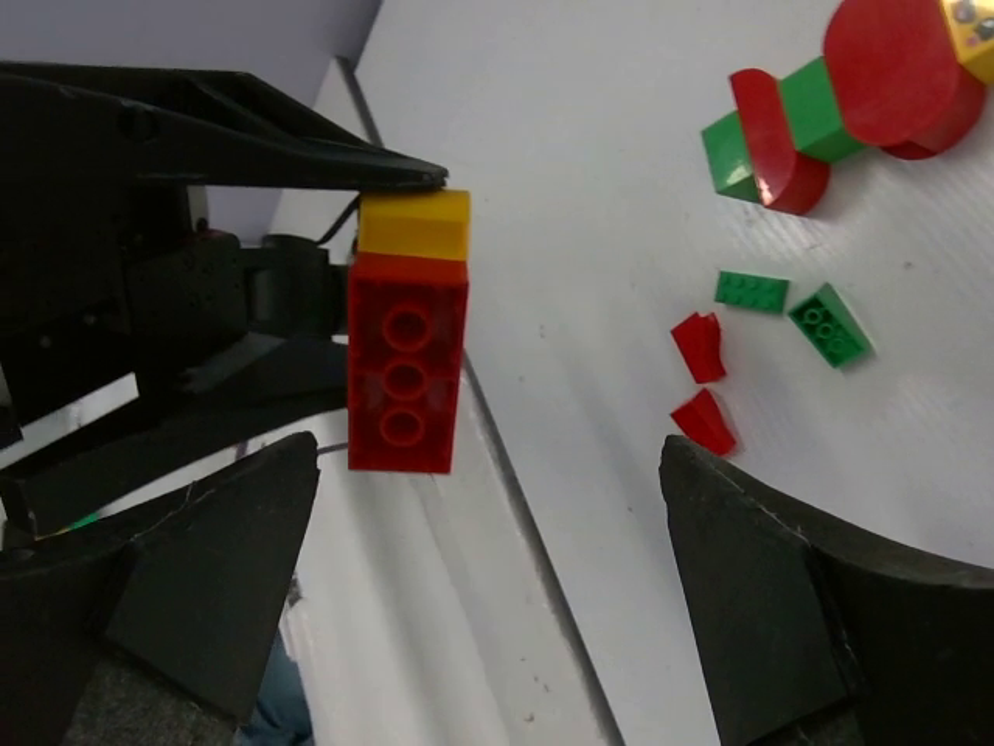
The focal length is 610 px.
### If the camera pans right, will the green brick seen at (747, 291) drift toward the middle of the frame? Answer in JSON.
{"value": "yes"}

### Which should a helper touch first if told to work through the objects from right to left in this photo, the green brick seen at (747, 291) or the red lego seen at (406, 299)? Answer in JSON.
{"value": "the green brick"}

### When rendering a z-buffer whose values increase with distance from the camera, which has the smaller value, the red lego seen at (406, 299) or the green brick seen at (747, 291)? Answer in JSON.
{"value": "the red lego"}

